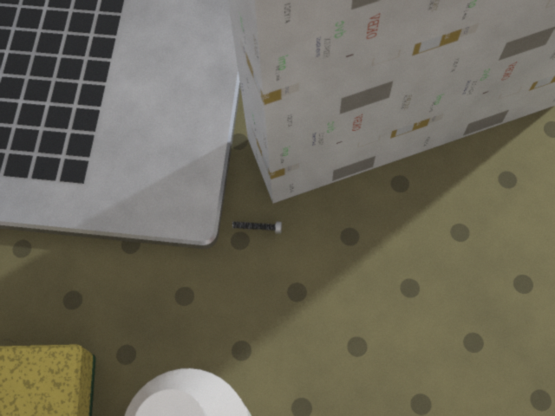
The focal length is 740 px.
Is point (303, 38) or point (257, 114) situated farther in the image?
point (257, 114)

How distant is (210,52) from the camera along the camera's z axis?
0.518 metres

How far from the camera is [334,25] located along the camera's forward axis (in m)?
0.320

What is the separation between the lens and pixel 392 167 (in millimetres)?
497

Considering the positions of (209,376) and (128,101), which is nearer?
(209,376)

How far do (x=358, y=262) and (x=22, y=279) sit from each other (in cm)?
21.6

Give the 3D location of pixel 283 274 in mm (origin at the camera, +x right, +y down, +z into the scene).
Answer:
(4, 42, 473)

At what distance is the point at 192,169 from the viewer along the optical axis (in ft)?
1.598

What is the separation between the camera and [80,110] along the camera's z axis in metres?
0.504

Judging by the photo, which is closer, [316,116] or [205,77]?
[316,116]

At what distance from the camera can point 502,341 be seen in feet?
1.491

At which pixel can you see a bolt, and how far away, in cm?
(258,226), 47.9 cm

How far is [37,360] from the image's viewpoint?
42.4 centimetres

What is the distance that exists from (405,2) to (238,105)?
0.211 metres

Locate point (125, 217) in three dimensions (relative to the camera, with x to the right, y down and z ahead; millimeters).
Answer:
(-98, 6, 476)

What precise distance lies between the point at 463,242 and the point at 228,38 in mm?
214

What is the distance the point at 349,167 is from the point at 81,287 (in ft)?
0.619

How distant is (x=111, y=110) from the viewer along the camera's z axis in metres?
0.504
